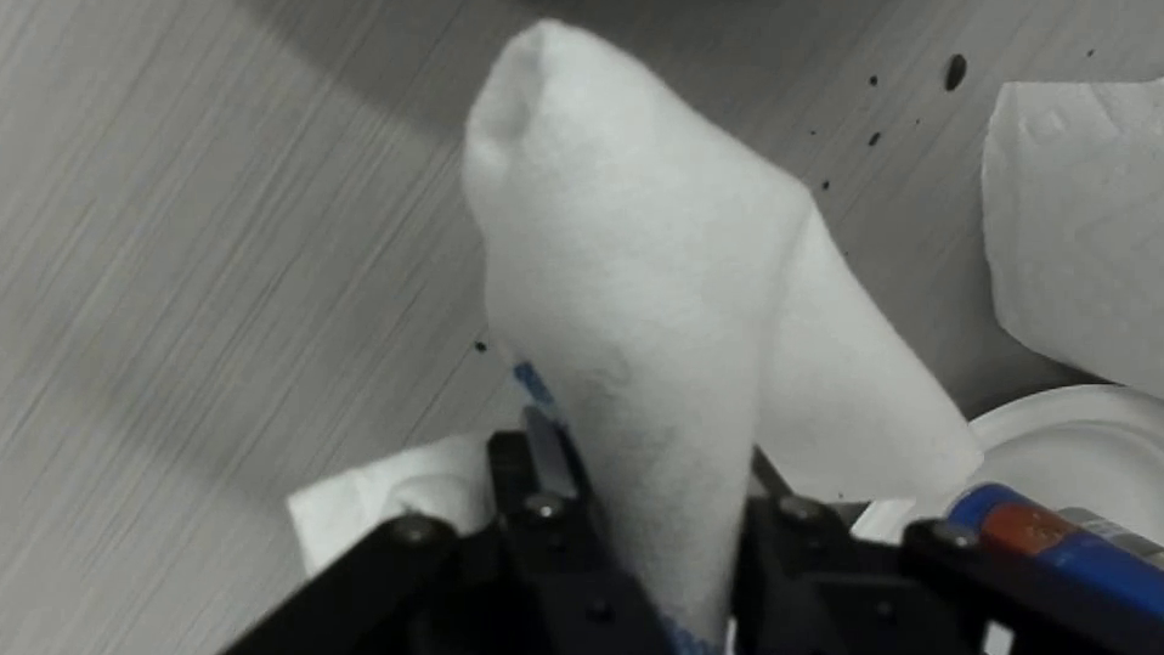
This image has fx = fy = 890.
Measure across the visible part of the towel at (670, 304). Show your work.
Real span ≈ 5.8 cm
Edge pixels: (534, 392), (818, 210)
Apparent span = √((818 − 534)² + (392 − 210)²) = 337 px
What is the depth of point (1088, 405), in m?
0.336
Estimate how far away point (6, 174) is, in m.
0.258
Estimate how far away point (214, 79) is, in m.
0.263
